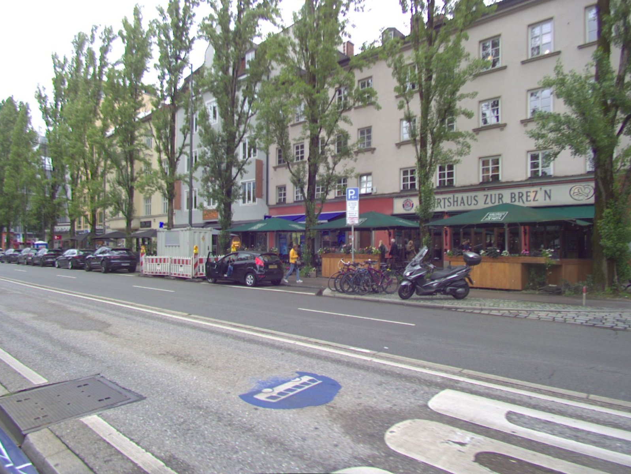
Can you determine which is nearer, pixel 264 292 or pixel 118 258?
pixel 264 292

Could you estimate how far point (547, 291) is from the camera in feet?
34.6

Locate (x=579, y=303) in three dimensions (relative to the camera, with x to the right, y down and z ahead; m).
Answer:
(7.22, 1.77, 11.00)

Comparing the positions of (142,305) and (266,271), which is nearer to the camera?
(142,305)

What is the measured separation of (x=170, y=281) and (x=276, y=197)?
528 inches

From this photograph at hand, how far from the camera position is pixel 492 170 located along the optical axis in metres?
25.2

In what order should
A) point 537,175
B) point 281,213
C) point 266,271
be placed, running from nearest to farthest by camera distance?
point 266,271
point 537,175
point 281,213

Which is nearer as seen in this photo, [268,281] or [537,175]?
[268,281]

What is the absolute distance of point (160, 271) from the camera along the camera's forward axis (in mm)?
20273

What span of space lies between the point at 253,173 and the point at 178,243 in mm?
14183

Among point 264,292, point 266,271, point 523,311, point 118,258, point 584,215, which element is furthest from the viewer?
point 118,258

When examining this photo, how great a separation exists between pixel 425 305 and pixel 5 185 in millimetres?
63217

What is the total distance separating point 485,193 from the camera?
21018mm

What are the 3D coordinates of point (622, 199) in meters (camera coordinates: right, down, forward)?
(9.50, -1.12, 12.47)

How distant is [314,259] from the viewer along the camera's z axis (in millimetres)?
20775

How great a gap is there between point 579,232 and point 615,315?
36.1 feet

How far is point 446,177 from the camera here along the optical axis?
22.4 meters

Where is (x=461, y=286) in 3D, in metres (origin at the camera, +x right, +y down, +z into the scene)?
(4.14, 1.35, 11.33)

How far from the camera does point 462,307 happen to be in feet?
34.4

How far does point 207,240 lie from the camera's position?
20.0m

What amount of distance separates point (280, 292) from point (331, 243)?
22.6 metres

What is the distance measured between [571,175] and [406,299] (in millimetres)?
12466

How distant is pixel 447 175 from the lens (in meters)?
26.9
